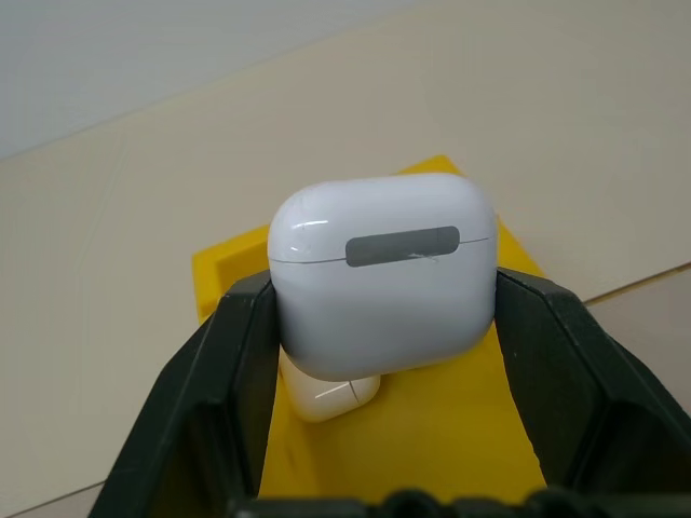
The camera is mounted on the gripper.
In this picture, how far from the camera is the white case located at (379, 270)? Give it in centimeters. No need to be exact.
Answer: Approx. 8cm
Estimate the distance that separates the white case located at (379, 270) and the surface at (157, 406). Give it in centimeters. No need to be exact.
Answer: Approx. 5cm
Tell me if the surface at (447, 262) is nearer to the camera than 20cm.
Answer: Yes
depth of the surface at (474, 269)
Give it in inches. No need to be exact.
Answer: Approx. 3in
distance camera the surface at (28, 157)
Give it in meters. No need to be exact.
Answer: Approx. 0.49m
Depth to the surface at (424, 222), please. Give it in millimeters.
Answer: Approx. 86mm
